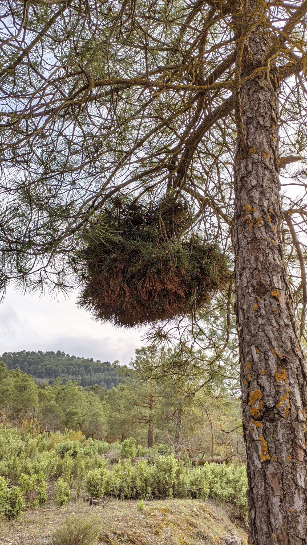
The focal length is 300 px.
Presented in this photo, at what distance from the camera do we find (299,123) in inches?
86.7

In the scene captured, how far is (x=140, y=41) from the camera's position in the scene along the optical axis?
1704 mm

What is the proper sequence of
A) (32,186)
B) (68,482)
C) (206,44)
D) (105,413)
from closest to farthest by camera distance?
(32,186) < (206,44) < (68,482) < (105,413)

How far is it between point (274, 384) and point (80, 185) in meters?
1.58

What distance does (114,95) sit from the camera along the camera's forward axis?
1.84 m

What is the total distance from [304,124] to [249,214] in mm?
1475

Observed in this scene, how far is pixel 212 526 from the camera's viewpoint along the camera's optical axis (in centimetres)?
319

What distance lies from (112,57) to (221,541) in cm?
396

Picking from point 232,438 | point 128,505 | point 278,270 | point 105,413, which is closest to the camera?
point 278,270

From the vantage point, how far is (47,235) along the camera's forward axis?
1814 mm

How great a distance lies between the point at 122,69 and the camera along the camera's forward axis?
6.17 feet

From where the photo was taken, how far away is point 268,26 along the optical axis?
144 centimetres

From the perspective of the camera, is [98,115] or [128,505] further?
[128,505]

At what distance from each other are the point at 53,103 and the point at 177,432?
290 inches

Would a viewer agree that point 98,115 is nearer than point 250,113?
No

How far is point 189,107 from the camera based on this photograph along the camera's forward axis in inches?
73.9

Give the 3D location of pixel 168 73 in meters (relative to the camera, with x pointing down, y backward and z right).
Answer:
(-1.21, -1.80, 0.09)

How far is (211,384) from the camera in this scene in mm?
2480

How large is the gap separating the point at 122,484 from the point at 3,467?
1750mm

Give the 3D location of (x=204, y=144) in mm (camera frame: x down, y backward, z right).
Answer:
(-1064, -2461, 422)

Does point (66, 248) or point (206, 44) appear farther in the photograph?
point (206, 44)

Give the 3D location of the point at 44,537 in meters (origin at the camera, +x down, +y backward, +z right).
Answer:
(2.21, -2.47, -0.90)

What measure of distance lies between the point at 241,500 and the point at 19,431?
22.3 feet
